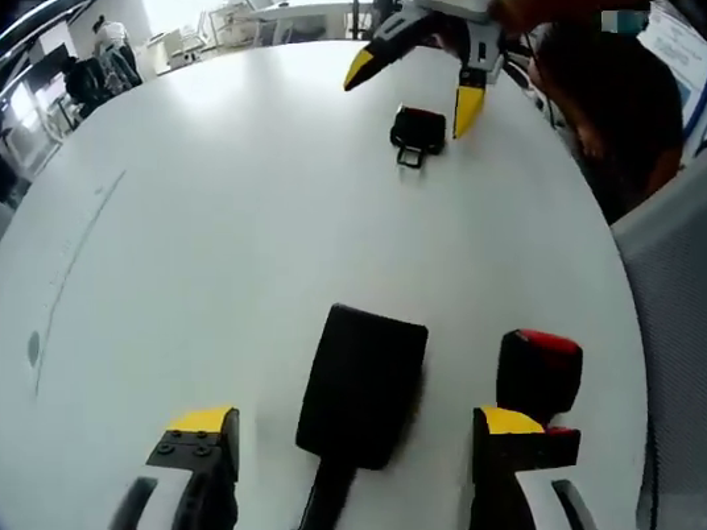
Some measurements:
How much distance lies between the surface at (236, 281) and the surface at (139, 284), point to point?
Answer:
3.7 inches
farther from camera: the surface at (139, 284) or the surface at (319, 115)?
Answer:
The surface at (319, 115)
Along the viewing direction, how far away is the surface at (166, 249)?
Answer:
7.6 inches
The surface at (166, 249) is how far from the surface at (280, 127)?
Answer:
7.0 inches
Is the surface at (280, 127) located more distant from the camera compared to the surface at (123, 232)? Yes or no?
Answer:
Yes
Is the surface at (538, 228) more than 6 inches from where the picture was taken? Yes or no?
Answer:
Yes
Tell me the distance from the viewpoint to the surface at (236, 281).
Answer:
7.0 inches
